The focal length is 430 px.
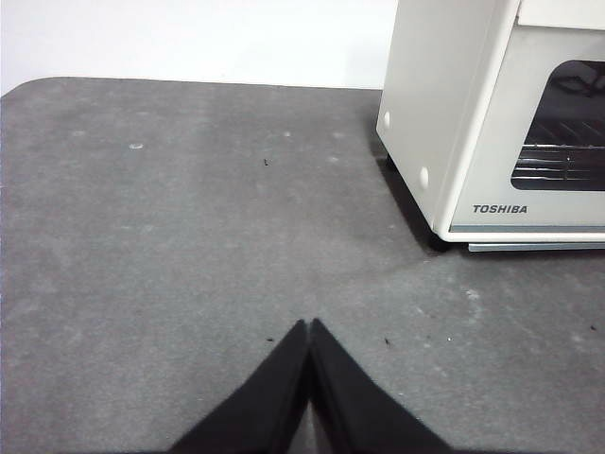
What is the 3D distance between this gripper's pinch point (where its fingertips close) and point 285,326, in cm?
15.7

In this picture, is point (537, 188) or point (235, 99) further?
point (235, 99)

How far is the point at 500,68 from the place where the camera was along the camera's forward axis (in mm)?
250

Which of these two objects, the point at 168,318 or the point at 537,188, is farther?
the point at 537,188

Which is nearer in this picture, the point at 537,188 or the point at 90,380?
the point at 90,380

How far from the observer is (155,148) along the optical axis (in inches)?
18.59

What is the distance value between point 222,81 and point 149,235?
40.3 centimetres

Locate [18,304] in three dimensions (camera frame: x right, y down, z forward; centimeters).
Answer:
(-18.5, 4.9, 27.4)

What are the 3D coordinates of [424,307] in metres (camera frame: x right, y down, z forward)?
(0.080, 0.056, 0.300)

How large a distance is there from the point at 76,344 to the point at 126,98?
43.0cm

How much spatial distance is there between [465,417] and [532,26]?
0.712 feet

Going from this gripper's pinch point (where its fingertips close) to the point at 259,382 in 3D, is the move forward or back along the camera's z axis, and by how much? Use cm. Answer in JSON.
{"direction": "back", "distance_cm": 3.6}

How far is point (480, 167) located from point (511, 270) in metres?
0.102

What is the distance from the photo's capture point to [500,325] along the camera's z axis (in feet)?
0.957

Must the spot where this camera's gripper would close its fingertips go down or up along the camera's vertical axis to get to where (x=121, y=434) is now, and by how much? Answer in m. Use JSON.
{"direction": "down", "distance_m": 0.072}

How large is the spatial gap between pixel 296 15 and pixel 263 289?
482mm

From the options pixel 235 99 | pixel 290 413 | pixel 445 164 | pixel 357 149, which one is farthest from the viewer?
pixel 235 99

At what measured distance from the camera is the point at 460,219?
314 millimetres

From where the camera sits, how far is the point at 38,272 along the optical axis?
29.9cm

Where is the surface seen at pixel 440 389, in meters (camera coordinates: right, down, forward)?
(0.074, 0.092, 0.246)

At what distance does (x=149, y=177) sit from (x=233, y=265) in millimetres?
158

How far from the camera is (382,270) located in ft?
1.083

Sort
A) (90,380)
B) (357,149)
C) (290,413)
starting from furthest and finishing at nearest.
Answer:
(357,149)
(90,380)
(290,413)

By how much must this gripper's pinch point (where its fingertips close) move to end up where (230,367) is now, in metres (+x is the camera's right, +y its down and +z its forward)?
(-0.047, 0.051, 0.125)

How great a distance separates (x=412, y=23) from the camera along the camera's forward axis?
370 mm

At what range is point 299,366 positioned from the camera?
0.099 metres

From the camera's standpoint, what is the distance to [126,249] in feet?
1.072
